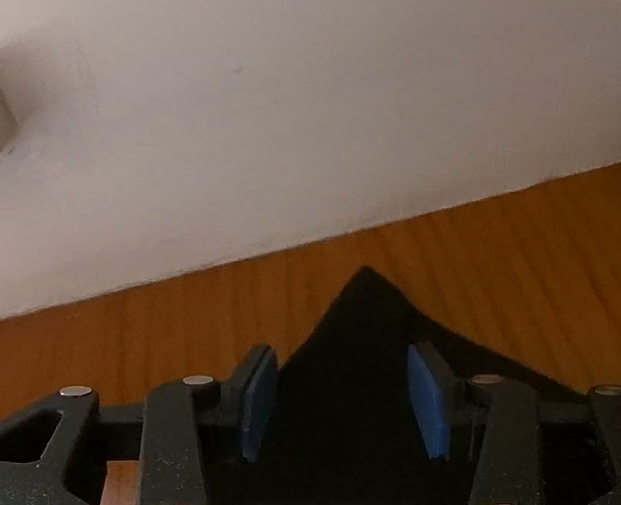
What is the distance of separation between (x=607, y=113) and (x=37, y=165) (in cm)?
21.1

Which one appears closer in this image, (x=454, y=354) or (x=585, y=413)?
(x=585, y=413)

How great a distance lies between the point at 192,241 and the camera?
210mm

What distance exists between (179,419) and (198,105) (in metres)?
0.12

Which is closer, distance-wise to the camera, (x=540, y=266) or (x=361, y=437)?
(x=361, y=437)

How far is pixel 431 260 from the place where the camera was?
199 mm

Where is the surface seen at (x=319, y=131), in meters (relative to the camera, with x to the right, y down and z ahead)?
(0.003, -0.040, 0.183)

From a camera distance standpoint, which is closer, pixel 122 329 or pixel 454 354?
pixel 454 354

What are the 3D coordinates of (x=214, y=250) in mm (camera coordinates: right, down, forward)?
(-37, -1, 215)

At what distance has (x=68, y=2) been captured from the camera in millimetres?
140

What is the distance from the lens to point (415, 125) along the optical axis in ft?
0.61

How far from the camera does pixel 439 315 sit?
0.597ft

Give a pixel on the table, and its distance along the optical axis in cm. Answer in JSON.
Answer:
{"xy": [555, 246], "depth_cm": 18.8}

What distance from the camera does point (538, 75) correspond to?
17.6 cm

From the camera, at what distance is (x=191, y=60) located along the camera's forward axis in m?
0.16

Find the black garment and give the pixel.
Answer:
(364,313)

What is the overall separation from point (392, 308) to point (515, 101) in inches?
3.32

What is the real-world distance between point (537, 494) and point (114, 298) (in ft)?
0.64

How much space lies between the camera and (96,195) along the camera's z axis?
0.620ft
